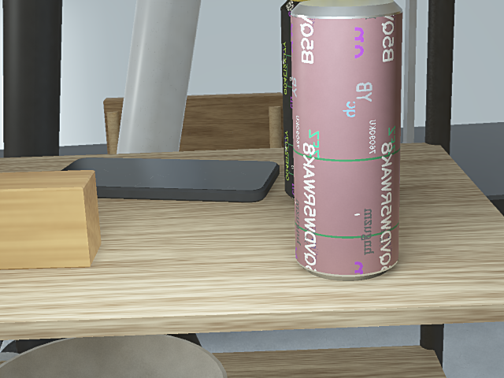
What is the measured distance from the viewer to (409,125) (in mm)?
3947

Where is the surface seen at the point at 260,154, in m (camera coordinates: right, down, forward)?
(0.006, -0.026, 0.674)

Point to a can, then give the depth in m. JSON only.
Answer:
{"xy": [346, 136], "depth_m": 0.410}

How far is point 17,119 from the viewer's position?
0.953 metres

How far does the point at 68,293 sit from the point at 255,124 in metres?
1.646

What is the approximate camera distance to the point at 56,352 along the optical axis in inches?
27.01

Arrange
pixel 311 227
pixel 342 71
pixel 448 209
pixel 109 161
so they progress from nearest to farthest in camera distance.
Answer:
pixel 342 71 < pixel 311 227 < pixel 448 209 < pixel 109 161

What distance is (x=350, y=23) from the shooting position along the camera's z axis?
394 mm

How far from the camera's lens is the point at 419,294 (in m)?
0.417

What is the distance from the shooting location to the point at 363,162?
414 millimetres

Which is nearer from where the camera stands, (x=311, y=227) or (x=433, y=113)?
(x=311, y=227)

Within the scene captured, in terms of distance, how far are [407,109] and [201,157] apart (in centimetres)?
335.2

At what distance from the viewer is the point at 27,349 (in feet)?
3.470

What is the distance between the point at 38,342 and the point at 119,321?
2.262 feet

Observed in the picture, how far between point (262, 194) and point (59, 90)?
0.475 meters

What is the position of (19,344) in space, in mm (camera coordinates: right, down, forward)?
(-282, 188, 1064)

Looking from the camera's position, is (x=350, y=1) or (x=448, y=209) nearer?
(x=350, y=1)

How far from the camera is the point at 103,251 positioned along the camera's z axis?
0.486 meters
